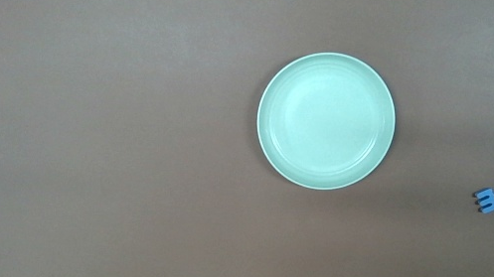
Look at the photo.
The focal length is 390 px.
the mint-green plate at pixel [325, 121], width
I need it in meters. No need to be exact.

It's about 0.20 m across.

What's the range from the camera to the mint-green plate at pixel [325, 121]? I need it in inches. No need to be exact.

Maybe 23 in.

